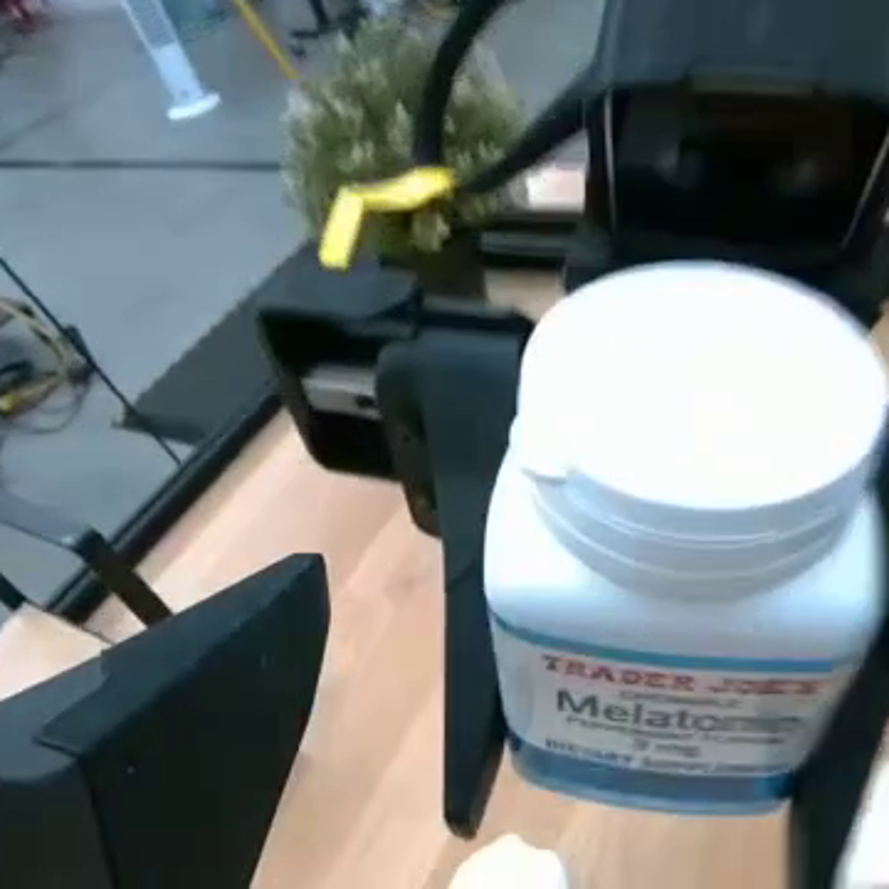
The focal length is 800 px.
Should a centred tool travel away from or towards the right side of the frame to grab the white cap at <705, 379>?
Towards
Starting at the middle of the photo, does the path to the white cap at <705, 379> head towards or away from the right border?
Towards
